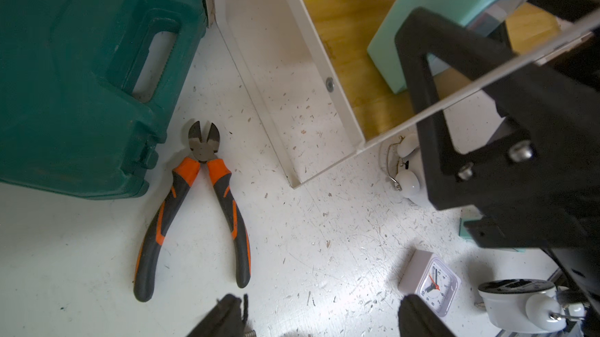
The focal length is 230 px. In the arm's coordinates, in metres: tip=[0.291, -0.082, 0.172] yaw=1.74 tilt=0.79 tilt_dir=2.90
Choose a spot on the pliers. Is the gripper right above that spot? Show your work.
Pliers: pixel (203, 149)
Where the gripper would land: (264, 263)
Offset right in the picture ~ -0.067 m
Offset up in the picture ~ 0.104 m
Picture right, in the arm's axes = (cos(yaw), sin(yaw)) = (cos(1.74), sin(1.74)) = (-0.168, 0.986)
Picture up, in the arm's axes = (-sin(yaw), cos(yaw)) = (-0.986, -0.168)
Move = offset right * picture right + offset up * picture up = -0.067 * (-0.168, 0.986) + 0.104 * (-0.986, -0.168) = (-0.091, -0.084) m
Goal = tip + move = (0.291, -0.082) + (-0.091, -0.084) = (0.200, -0.166) m
Distance to move = sqrt((-0.091)**2 + (-0.084)**2) = 0.124 m
Lined up (within 0.02 m)? 0.124 >= 0.02, so no
